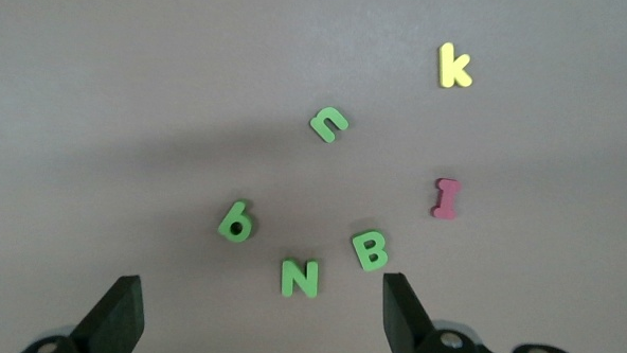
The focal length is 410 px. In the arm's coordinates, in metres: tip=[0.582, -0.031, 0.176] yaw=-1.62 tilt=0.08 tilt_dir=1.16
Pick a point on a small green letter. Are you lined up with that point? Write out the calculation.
Small green letter: pixel (369, 244)
Where the gripper would land: (291, 186)
Offset right in the picture ≈ 0.063 m
Offset up in the picture ≈ -0.049 m
Picture right, in the arm's axes = (cos(yaw), sin(yaw)) = (cos(-1.62), sin(-1.62)) = (-0.049, -0.999)
Picture up, in the arm's axes = (-sin(yaw), cos(yaw)) = (0.999, -0.049)
Move = offset right * picture right + offset up * picture up = 0.063 * (-0.049, -0.999) + (-0.049) * (0.999, -0.049) = (-0.052, -0.061) m
Target = tip + move = (0.582, -0.031) + (-0.052, -0.061) = (0.530, -0.092) m
Length of the move = sqrt((-0.052)^2 + (-0.061)^2) = 0.080 m
Lined up (within 0.02 m)? 0.080 >= 0.02, so no
